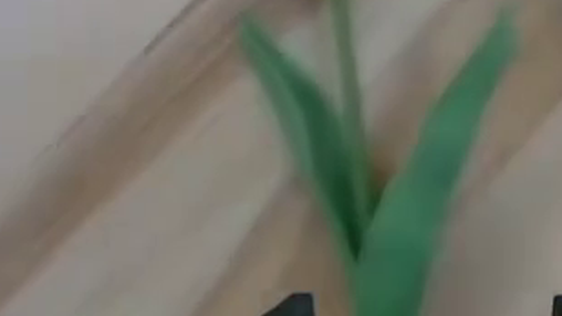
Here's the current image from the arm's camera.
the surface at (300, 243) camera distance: 14.9 centimetres.
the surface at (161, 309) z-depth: 14.8 centimetres.
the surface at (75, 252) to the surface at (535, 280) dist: 11.8 centimetres.
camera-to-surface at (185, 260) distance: 14.8 centimetres.
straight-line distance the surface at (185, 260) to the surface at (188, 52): 5.0 centimetres.
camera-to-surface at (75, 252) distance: 14.7 centimetres.
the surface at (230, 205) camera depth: 14.8 centimetres.
